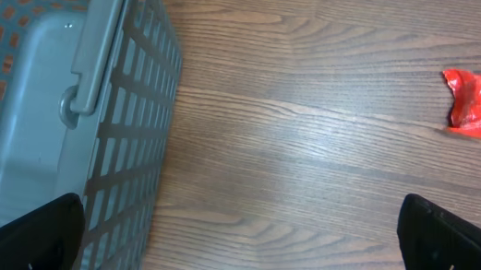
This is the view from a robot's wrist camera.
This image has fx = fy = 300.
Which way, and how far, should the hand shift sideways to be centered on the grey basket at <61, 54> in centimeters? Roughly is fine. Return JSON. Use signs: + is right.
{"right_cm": -26}

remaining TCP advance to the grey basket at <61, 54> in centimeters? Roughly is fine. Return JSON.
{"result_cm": 36}

